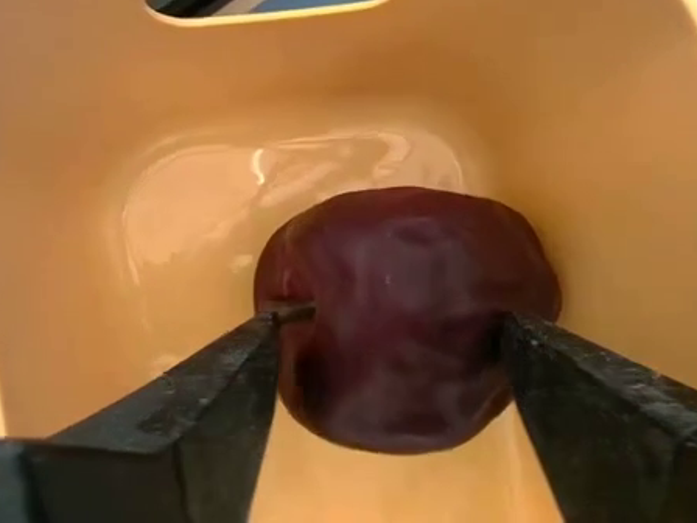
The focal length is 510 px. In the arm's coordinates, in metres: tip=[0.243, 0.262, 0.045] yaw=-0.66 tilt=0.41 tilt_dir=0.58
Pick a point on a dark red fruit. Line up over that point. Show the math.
Dark red fruit: pixel (405, 307)
Going straight down, the gripper lands at: (403, 335)
Error right in the image ~ -0.001 m
Error up in the image ~ 0.007 m
Image right, in the arm's axes = (cos(yaw), sin(yaw)) = (cos(-0.66), sin(-0.66)) = (0.790, -0.613)
Image up, in the arm's axes = (-sin(yaw), cos(yaw)) = (0.613, 0.790)
Move = error right * image right + error up * image up = -0.001 * (0.790, -0.613) + 0.007 * (0.613, 0.790) = (0.004, 0.006) m
New position = tip + move = (0.243, 0.262) + (0.004, 0.006) = (0.247, 0.268) m
Distance to move = sqrt(0.004**2 + 0.006**2) = 0.007 m
Lined up before the move (within 0.02 m)? 0.007 < 0.02, so yes
